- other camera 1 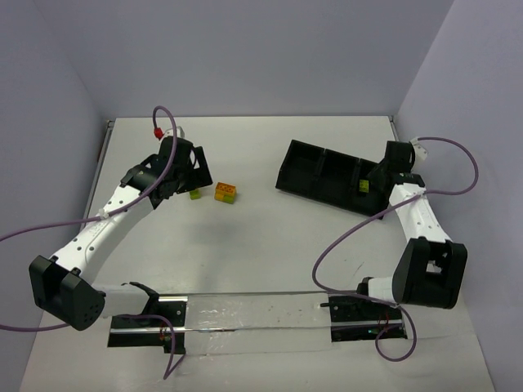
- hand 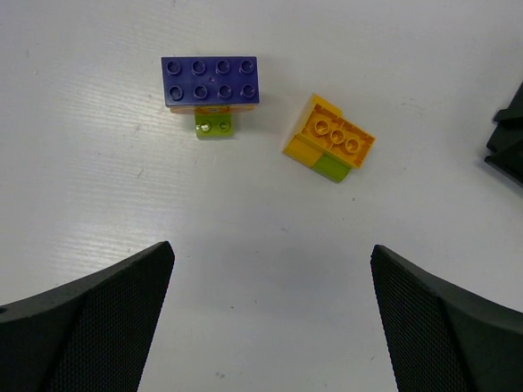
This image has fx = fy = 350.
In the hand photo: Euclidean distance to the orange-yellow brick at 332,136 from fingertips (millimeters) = 189
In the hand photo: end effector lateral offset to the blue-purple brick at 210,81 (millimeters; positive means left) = 45
